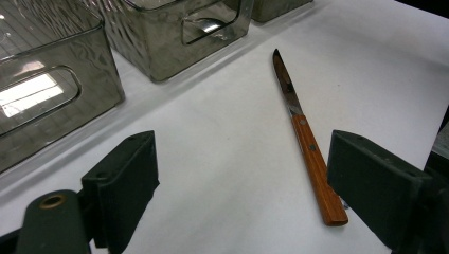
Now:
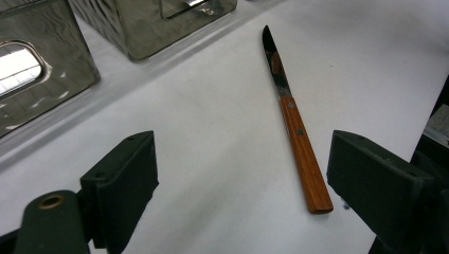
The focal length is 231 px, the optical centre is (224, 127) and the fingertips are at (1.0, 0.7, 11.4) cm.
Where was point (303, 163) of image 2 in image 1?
[317, 177]
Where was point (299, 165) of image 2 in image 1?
[312, 179]
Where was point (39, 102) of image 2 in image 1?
[71, 119]
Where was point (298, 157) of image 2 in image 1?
[311, 171]
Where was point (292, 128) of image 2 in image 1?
[305, 144]
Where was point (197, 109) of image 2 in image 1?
[214, 126]
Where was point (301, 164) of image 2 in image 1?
[315, 178]
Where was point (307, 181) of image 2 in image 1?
[321, 194]
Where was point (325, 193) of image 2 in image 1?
[339, 205]
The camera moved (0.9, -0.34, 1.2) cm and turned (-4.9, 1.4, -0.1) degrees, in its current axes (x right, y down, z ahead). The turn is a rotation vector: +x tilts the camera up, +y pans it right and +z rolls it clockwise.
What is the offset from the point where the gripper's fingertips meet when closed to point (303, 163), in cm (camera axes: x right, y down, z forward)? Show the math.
Same point in image 1: (317, 177)
Lens distortion: small
With the camera's turn undone = (317, 177) rotated by (4.9, -1.4, 0.1) degrees = (309, 156)
Shift in y = 156 - 163 = -7 px, too small to triangulate
Estimated depth ≈ 17.0 cm
Right of the camera = (x - centre x) * depth / focal length = (303 - 224) * 17.0 / 231 = 5.8 cm
Down from the camera = (y - centre y) * depth / focal length = (163 - 127) * 17.0 / 231 = 2.6 cm
From the fingertips = (right, down, depth) - fingertips = (5.8, 2.6, 17.0) - (1.0, 0.7, 11.4) = (4.8, 1.9, 5.6) cm
Would closing now pinch that exact spot? no
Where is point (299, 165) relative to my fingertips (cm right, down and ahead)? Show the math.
Same point in image 1: (312, 179)
Lens distortion: small
With the camera's turn undone = (312, 179) rotated by (4.9, -1.4, 0.1) degrees = (304, 158)
Shift in y = 158 - 165 = -7 px, too small to triangulate
Estimated depth ≈ 17.3 cm
Right of the camera = (x - centre x) * depth / focal length = (299 - 224) * 17.3 / 231 = 5.6 cm
Down from the camera = (y - centre y) * depth / focal length = (165 - 127) * 17.3 / 231 = 2.8 cm
From the fingertips = (right, down, depth) - fingertips = (5.6, 2.8, 17.3) - (1.0, 0.7, 11.4) = (4.6, 2.1, 5.9) cm
Would closing now pinch that exact spot? no
